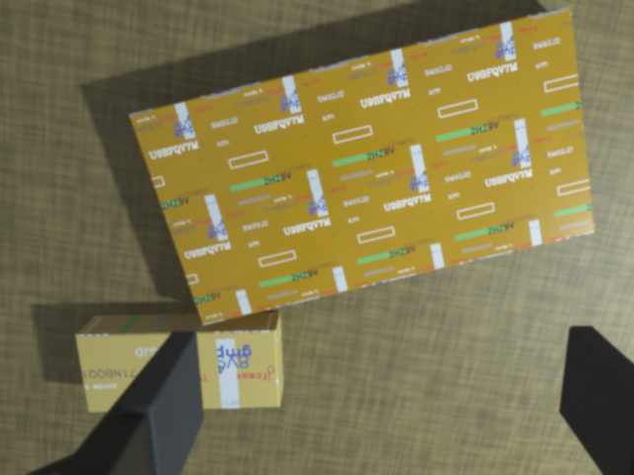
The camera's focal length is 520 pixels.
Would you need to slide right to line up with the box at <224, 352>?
no
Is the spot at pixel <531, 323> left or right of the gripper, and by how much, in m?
Probably 0.104 m right.
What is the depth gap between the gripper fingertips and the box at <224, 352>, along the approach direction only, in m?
Still 0.146 m.
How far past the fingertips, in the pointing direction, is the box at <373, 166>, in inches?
Around 5.8 in forward.
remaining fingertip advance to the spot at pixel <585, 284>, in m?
0.174 m.
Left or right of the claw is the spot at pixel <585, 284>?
Right, no doubt.
